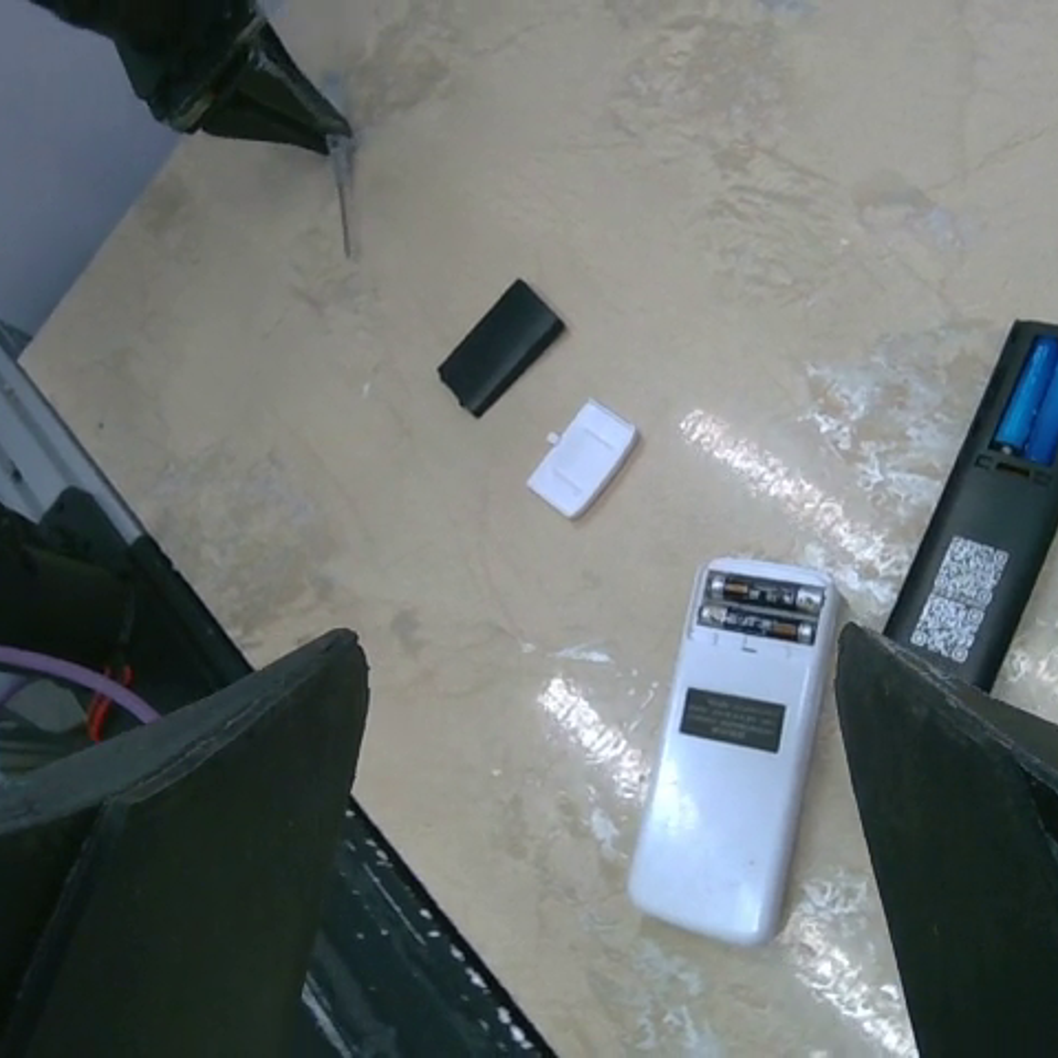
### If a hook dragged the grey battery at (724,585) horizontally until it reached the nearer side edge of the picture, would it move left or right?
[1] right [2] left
[1]

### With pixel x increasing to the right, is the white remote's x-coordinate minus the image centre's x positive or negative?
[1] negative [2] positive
[2]

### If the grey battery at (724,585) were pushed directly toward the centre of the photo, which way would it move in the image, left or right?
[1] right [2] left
[2]

